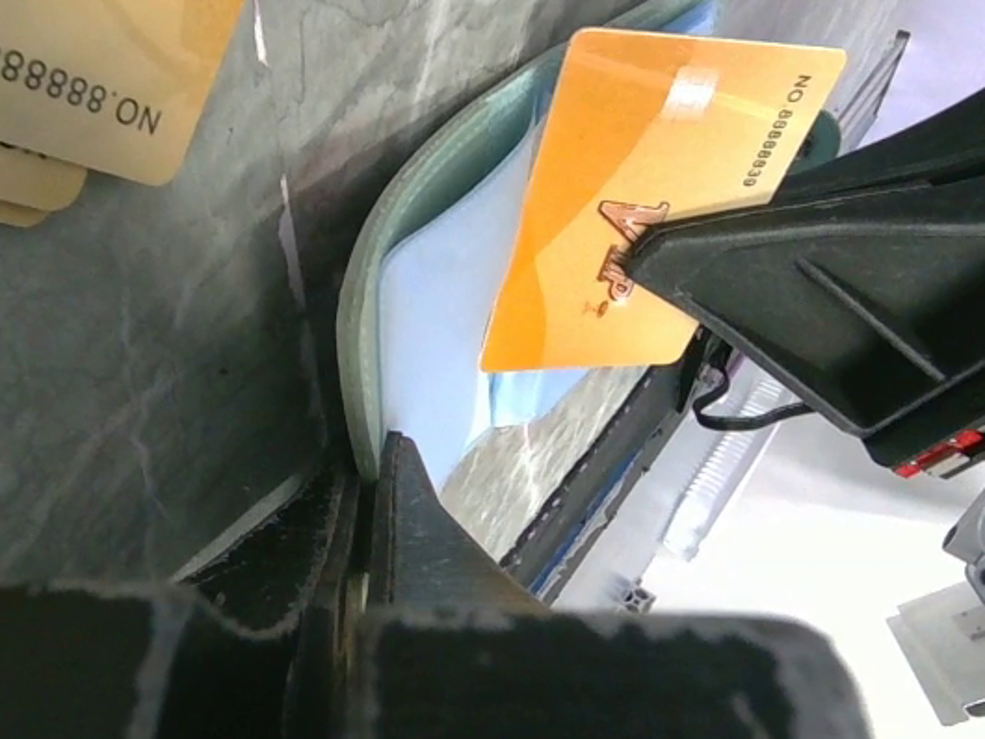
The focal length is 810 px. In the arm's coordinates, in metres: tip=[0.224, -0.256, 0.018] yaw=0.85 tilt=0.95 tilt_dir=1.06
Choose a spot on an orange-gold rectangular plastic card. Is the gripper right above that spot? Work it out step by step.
Orange-gold rectangular plastic card: pixel (679, 119)
Where the gripper would land: (338, 426)
Gap right in the image: about 0.066 m
Gap up in the image: about 0.046 m
Image right, in the arm's axes = (cos(yaw), sin(yaw)) = (cos(0.85), sin(0.85)) = (0.660, 0.751)
Image up, in the arm's axes = (-sin(yaw), cos(yaw)) = (-0.751, 0.660)
Move = gap right * image right + gap up * image up = 0.066 * (0.660, 0.751) + 0.046 * (-0.751, 0.660) = (0.009, 0.080) m
Target = tip + move = (0.224, -0.256) + (0.009, 0.080) = (0.233, -0.176) m
Length of the move = sqrt(0.009^2 + 0.080^2) = 0.081 m
Lined up (within 0.02 m)? 0.081 >= 0.02, so no
